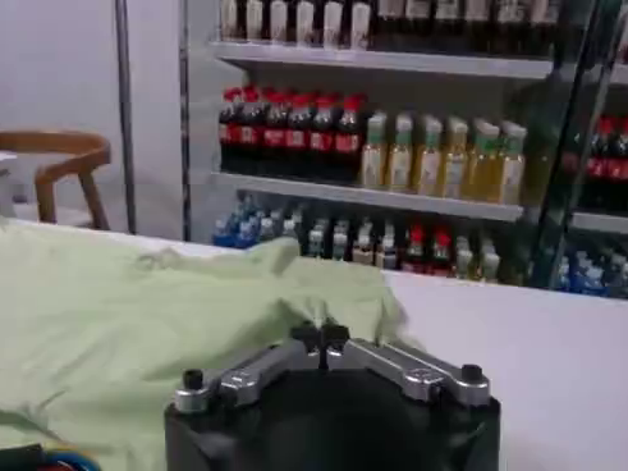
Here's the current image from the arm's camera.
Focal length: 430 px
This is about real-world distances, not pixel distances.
How far is point (367, 44) from point (532, 168)? Reply in plain English. -> About 535 millimeters, straight-line.
Which one is more distant from the lens: point (537, 232) or point (3, 268)? Reply in plain English. -> That would be point (537, 232).
Guess how far point (535, 42) is from the lens. Reply in plain English. -> It's roughly 1060 millimeters from the lens.
Point (367, 44) is how far from the camera? Reply in plain English. -> Maybe 1130 millimeters.
Find the distance between point (510, 224) and the camera. Reply in plain English. -> Depth: 1210 millimeters.
What depth would a depth sensor at the camera report for point (532, 168)? Reply in plain English. -> Maybe 1085 millimeters.
